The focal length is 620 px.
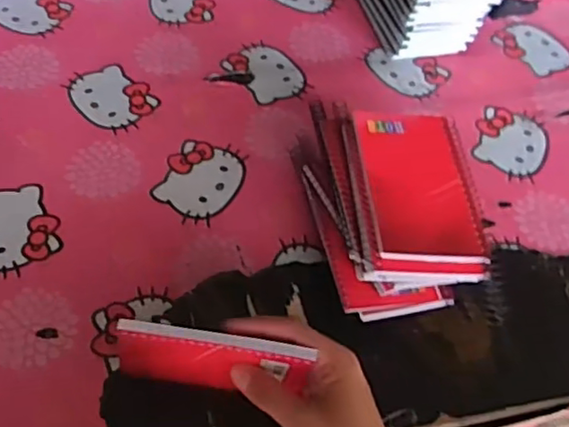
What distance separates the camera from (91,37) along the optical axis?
24.99 inches

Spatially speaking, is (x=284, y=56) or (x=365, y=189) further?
(x=284, y=56)

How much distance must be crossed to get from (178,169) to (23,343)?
0.669 ft

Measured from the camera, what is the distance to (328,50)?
2.236 ft

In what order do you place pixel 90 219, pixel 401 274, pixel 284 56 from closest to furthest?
pixel 401 274
pixel 90 219
pixel 284 56

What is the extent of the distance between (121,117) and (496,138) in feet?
1.244

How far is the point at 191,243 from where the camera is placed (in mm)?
531

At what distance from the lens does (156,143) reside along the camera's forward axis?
57.8 centimetres

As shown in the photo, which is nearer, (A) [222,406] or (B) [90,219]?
(A) [222,406]

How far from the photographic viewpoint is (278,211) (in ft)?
1.852

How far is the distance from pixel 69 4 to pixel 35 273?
333mm

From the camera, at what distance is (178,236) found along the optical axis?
532mm

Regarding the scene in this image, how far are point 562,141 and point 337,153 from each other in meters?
0.287

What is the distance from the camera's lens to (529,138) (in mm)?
662

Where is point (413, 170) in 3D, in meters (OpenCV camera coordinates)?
(0.097, -0.035, 0.497)

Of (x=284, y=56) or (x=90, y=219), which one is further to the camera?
(x=284, y=56)

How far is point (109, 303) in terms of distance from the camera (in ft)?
1.605

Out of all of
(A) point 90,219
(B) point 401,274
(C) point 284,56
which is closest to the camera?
(B) point 401,274

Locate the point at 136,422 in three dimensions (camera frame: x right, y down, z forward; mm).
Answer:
(-109, 150, 453)

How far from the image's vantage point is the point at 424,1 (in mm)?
626

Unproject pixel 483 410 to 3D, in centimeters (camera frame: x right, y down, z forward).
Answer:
(14.8, 14.9, 51.7)

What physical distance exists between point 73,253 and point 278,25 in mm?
358

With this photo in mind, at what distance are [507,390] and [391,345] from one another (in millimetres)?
96
